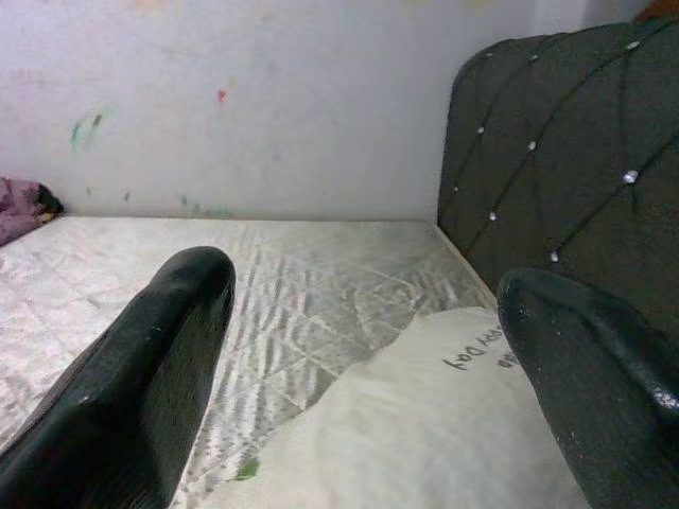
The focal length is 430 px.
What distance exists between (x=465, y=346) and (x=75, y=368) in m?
0.52

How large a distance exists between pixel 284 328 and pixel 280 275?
0.23 meters

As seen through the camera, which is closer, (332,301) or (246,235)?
(332,301)

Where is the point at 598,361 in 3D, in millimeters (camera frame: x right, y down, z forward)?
(41, 17, 68)

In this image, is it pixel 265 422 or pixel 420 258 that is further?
pixel 420 258

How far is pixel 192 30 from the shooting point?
1.21 metres

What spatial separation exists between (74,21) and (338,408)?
4.315ft

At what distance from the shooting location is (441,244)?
4.081 ft

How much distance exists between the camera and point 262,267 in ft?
3.54

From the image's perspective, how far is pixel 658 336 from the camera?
6.7 centimetres

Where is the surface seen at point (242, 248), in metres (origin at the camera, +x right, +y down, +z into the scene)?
(-0.271, -0.013, 1.179)

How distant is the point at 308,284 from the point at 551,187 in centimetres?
54.7

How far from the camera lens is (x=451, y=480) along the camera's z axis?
1.172ft

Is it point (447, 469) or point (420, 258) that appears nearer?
point (447, 469)

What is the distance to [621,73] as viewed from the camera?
2.027 feet

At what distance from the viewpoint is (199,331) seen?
0.262 ft

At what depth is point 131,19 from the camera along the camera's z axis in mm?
1191
